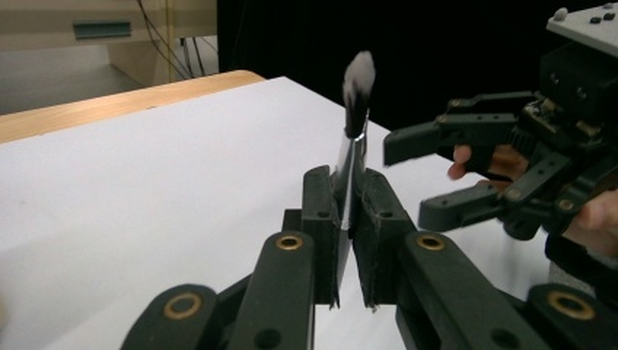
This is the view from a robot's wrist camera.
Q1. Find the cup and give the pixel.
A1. No cup in this image

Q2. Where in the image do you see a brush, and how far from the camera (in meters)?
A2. (353, 123), 0.076 meters

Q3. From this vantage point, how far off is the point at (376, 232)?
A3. ~0.078 meters

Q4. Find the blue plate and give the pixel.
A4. Can't see any blue plate

